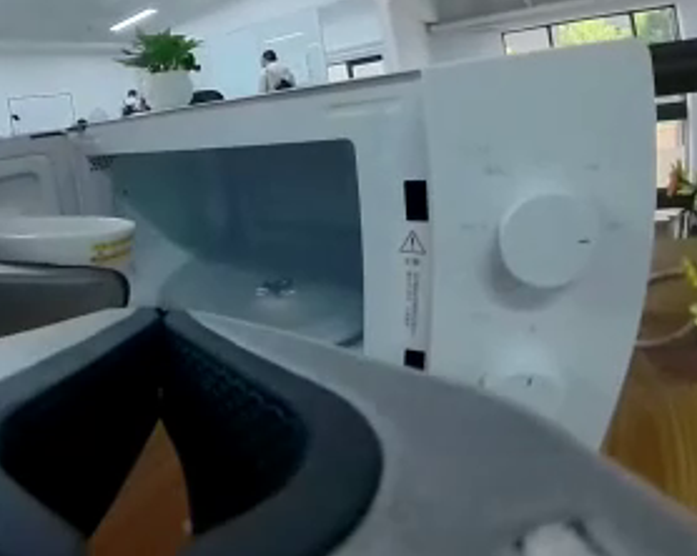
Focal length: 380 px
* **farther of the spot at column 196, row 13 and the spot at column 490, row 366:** spot at column 196, row 13
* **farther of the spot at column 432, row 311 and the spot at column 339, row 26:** spot at column 339, row 26
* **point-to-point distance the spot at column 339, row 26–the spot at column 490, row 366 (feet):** 15
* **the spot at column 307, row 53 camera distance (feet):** 13
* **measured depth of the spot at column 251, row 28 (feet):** 13
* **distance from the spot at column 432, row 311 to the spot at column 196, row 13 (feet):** 17
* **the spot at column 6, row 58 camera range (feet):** 10
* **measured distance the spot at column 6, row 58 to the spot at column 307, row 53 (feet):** 14
